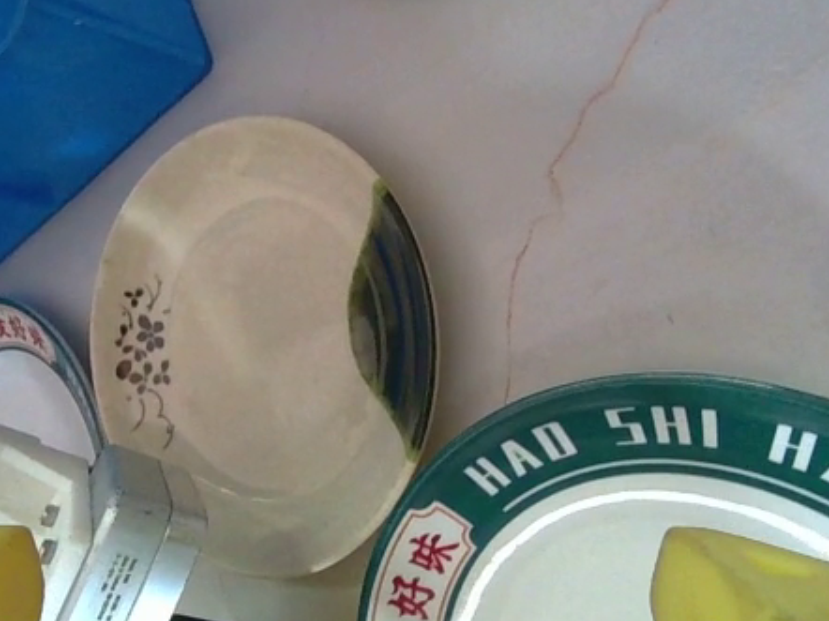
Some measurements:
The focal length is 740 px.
which way from the cream plate at 263,329 is the gripper in the image, left or right?
right
Does 0.08 m of forward motion overshoot the cream plate at 263,329, in terms of where the gripper's fingertips end up? Answer yes or no.
no
